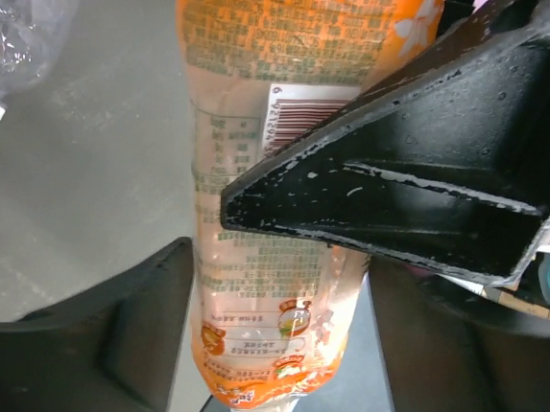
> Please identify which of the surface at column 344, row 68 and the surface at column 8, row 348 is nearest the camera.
surface at column 8, row 348
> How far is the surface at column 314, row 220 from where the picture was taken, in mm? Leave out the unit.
102
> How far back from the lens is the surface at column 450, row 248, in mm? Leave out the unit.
101
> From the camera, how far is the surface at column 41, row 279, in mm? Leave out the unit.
271
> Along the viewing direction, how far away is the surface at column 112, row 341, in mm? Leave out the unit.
80
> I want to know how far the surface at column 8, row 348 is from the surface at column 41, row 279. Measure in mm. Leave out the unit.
260
